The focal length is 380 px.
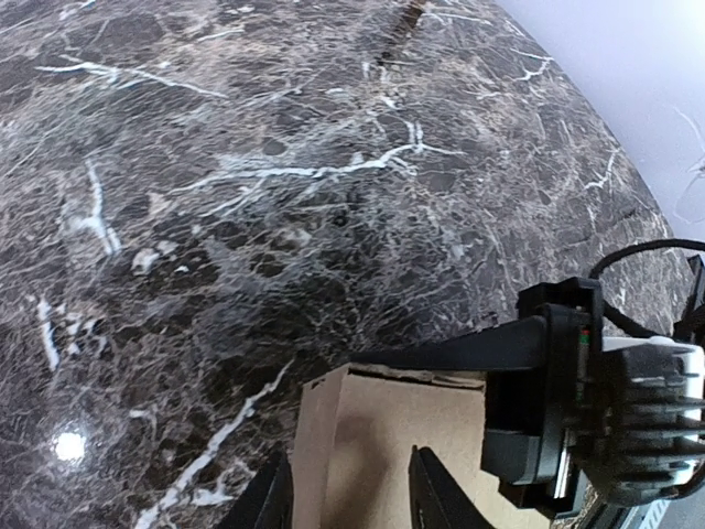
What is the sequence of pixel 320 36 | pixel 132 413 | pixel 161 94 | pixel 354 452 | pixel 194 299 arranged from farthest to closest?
1. pixel 320 36
2. pixel 161 94
3. pixel 194 299
4. pixel 132 413
5. pixel 354 452

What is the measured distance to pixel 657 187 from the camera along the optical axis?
1.472 ft

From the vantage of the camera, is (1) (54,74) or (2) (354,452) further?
(1) (54,74)

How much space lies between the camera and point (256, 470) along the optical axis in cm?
17.0

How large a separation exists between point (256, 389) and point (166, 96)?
0.675 ft

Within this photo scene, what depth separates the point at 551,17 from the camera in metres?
0.475

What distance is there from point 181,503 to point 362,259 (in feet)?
0.570

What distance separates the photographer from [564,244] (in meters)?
0.304

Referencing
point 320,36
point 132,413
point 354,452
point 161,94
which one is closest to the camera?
point 354,452

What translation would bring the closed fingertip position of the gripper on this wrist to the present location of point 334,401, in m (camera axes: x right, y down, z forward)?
(-0.005, -0.012, 0.020)

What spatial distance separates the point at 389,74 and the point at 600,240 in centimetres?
26.9

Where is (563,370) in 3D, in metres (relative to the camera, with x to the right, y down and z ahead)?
(0.082, 0.039, 0.121)

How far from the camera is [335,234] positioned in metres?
0.232

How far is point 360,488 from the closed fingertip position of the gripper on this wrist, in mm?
13

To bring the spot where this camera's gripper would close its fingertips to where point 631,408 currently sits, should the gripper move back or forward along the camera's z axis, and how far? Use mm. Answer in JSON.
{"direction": "back", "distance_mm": 33}

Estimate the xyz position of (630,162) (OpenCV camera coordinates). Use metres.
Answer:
(0.428, -0.155, 0.435)

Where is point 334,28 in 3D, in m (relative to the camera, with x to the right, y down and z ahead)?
(-0.008, -0.228, 0.313)

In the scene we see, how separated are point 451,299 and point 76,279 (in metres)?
0.230

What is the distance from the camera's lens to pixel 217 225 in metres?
0.210

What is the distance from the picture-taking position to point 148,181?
20.5 centimetres

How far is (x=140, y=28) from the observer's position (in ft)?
0.806

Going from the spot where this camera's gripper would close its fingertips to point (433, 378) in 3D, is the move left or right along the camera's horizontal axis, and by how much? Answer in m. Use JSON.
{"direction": "right", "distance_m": 0.027}

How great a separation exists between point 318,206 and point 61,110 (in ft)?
0.660

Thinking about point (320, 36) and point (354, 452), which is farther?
point (320, 36)

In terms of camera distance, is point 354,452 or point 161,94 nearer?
point 354,452

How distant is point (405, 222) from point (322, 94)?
0.396 feet

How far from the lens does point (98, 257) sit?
0.593ft
